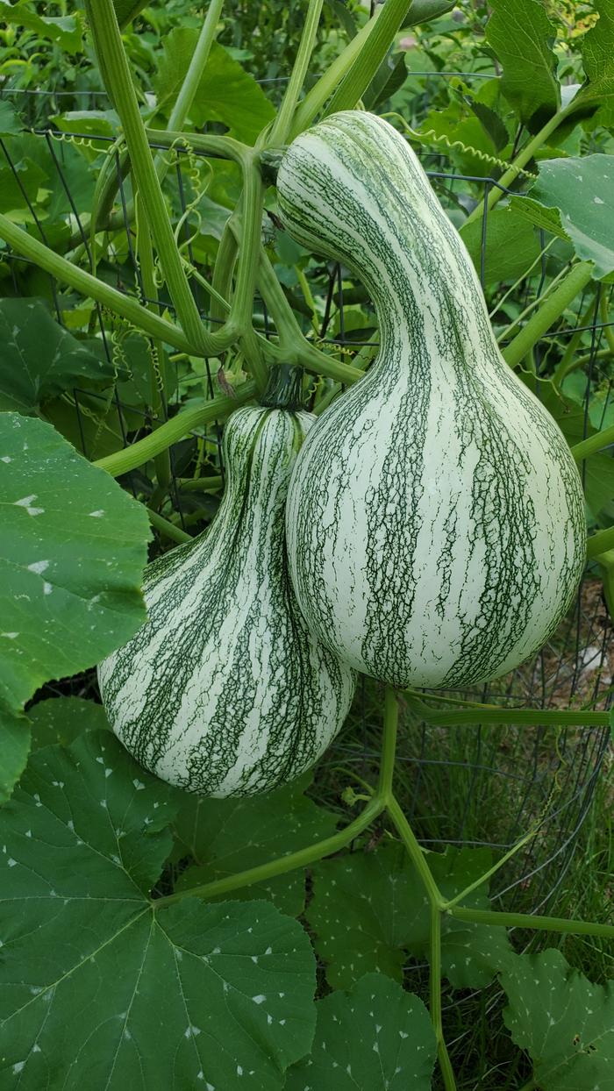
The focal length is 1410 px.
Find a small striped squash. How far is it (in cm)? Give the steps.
Location: (421, 443)
Opposite edges: (355, 111), (465, 683)
Apparent size = √((465 − 355)² + (683 − 111)²) = 582 px
Real size ≈ 32.0 cm
Distance = focal length × real size / apparent size = 1410 × 32.0 / 582 = 77.5 cm
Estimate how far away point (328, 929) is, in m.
1.013
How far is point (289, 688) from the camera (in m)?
0.867
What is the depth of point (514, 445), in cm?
76.8
